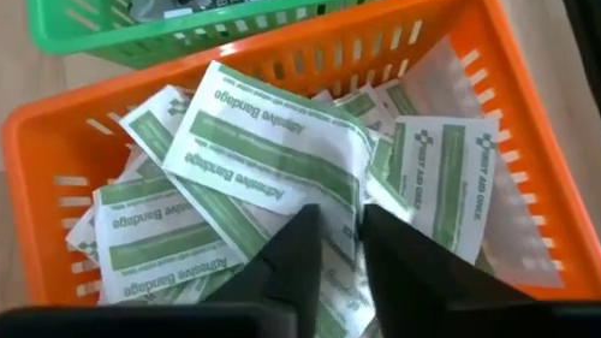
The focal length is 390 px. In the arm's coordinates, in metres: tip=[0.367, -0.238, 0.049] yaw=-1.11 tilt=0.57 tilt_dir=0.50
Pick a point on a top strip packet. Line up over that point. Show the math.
Top strip packet: at (332, 218)
Where the gripper would land: (347, 217)
Error right in the image ≈ -0.004 m
Error up in the image ≈ 0.000 m
Image right, in the arm's axes = (cos(yaw), sin(yaw)) = (cos(-1.11), sin(-1.11)) = (0.445, -0.896)
Image up, in the arm's axes = (-sin(yaw), cos(yaw)) = (0.896, 0.445)
Move = error right * image right + error up * image up = -0.004 * (0.445, -0.896) + 0.000 * (0.896, 0.445) = (-0.002, 0.004) m
Goal = tip + move = (0.367, -0.238) + (-0.002, 0.004) = (0.365, -0.234) m
Distance to move = sqrt((-0.002)^2 + 0.004^2) = 0.004 m
Lined up before moving (within 0.02 m)? 0.004 < 0.02, so yes
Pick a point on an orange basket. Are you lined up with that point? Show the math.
Orange basket: at (572, 241)
Where the gripper would land: (347, 217)
Error right in the image ≈ 0.064 m
Error up in the image ≈ -0.007 m
Image right, in the arm's axes = (cos(yaw), sin(yaw)) = (cos(-1.11), sin(-1.11)) = (0.445, -0.896)
Image up, in the arm's axes = (-sin(yaw), cos(yaw)) = (0.896, 0.445)
Move = error right * image right + error up * image up = 0.064 * (0.445, -0.896) + (-0.007) * (0.896, 0.445) = (0.022, -0.060) m
Goal = tip + move = (0.367, -0.238) + (0.022, -0.060) = (0.389, -0.298) m
Distance to move = sqrt(0.022^2 + (-0.060)^2) = 0.064 m
Lined up (within 0.02 m)? 0.064 >= 0.02, so no
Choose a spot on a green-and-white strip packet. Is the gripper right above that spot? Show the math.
Green-and-white strip packet: at (260, 152)
Where the gripper would land: (347, 217)
Error right in the image ≈ -0.025 m
Error up in the image ≈ 0.019 m
Image right, in the arm's axes = (cos(yaw), sin(yaw)) = (cos(-1.11), sin(-1.11)) = (0.445, -0.896)
Image up, in the arm's axes = (-sin(yaw), cos(yaw)) = (0.896, 0.445)
Move = error right * image right + error up * image up = -0.025 * (0.445, -0.896) + 0.019 * (0.896, 0.445) = (0.006, 0.031) m
Goal = tip + move = (0.367, -0.238) + (0.006, 0.031) = (0.373, -0.207) m
Distance to move = sqrt(0.006^2 + 0.031^2) = 0.032 m
Lined up (within 0.02 m)? 0.032 >= 0.02, so no
